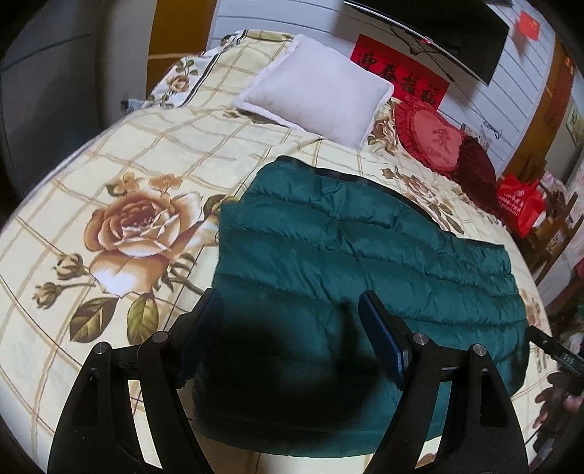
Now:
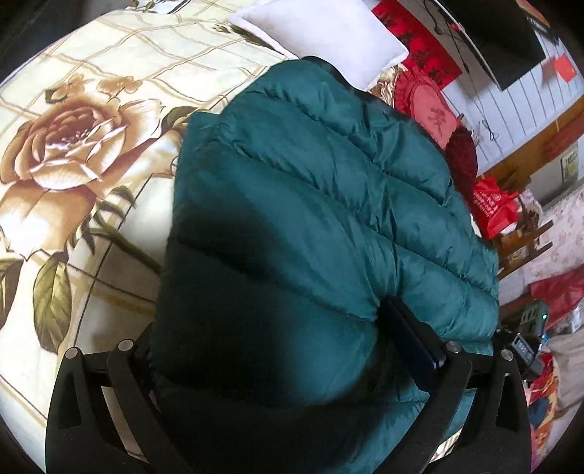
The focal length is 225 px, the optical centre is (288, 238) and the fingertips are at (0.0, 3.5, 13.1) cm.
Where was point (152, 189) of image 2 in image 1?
[205, 253]
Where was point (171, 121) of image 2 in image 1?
[209, 207]
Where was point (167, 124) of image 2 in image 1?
[207, 210]
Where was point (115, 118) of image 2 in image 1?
[170, 208]
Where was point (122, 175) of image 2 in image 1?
[185, 246]
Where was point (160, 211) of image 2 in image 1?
[212, 266]
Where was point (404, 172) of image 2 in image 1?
[353, 216]
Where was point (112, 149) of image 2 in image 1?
[174, 230]
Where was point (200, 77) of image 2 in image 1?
[222, 170]
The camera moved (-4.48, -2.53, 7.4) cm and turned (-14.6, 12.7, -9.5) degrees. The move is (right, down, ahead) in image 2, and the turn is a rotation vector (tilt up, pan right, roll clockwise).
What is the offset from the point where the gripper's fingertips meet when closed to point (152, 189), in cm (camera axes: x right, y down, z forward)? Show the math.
In image 1: (205, 253)
Lens distortion: too large to triangulate
Estimated depth ≈ 12.7 cm
Right of the camera ≈ -9.0 cm
Down from the camera ≈ -3.3 cm
From the fingertips = (right, down, depth) - fingertips = (-9.0, -3.3, 12.7) - (0.0, 3.5, 13.1) = (-9.0, -6.8, -0.4) cm
Would closing now pinch that exact spot? no
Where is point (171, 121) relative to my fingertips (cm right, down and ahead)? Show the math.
In image 1: (209, 207)
Lens distortion: too large to triangulate
Estimated depth ≈ 15.7 cm
Right of the camera ≈ -10.3 cm
Down from the camera ≈ -10.2 cm
From the fingertips = (right, down, depth) - fingertips = (-10.3, -10.2, 15.7) - (0.0, 3.5, 13.1) = (-10.3, -13.7, 2.6) cm
Would closing now pinch that exact spot? no
